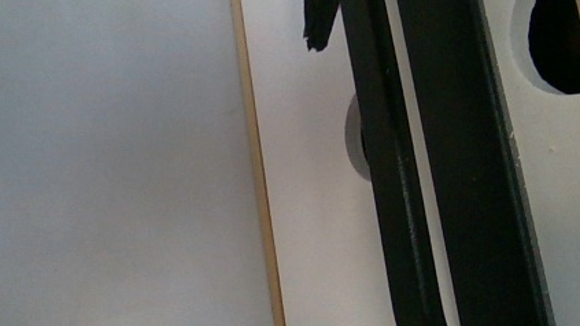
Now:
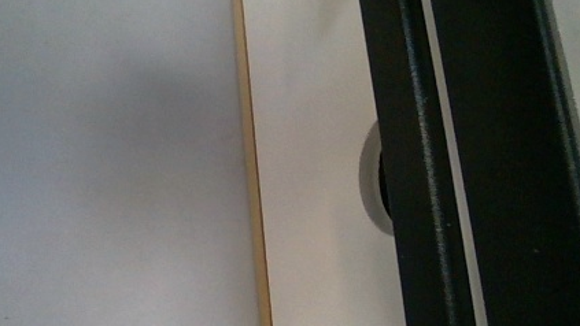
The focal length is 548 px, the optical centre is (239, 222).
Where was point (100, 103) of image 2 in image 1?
[120, 86]
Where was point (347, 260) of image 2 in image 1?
[338, 207]
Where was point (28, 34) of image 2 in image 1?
[54, 29]
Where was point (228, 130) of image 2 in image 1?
[231, 106]
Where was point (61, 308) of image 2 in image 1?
[98, 262]
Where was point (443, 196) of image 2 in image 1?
[402, 140]
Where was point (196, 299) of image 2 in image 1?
[211, 252]
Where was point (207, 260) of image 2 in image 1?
[219, 219]
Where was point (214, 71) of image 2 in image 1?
[217, 54]
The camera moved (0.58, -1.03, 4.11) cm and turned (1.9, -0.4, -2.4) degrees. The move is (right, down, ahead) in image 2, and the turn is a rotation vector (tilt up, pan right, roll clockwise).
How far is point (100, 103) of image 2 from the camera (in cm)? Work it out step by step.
Match in image 1: (120, 86)
Lens distortion: small
Without the rotation = (120, 86) rotated by (-1.9, 0.4, 2.4) degrees = (130, 101)
Shift in x = 130 − 100 = 30 px
Pixels from centre = 130 − 239 = -109 px
Depth = (focal length × move right − pixels from centre × move ahead) ÷ shift = (548 × 0.58 − (-109) × 4.11) ÷ 30 = (317.84 − (-447.99)) ÷ 30 = 765.83 ÷ 30 = 25.5 cm
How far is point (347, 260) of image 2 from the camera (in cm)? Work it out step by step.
Match in image 1: (338, 207)
Lens distortion: small
Without the rotation = (338, 207) rotated by (-1.9, 0.4, 2.4) degrees = (342, 229)
Shift in y = 229 − 260 = -31 px
Pixels from centre = 229 − 222 = 7 px
Depth = (focal length × move down − pixels from centre × move ahead) ÷ shift = (548 × (-1.03) − 7 × 4.11) ÷ (-31) = (-564.44 − 28.77) ÷ (-31) = -593.21 ÷ (-31) = 19.1 cm
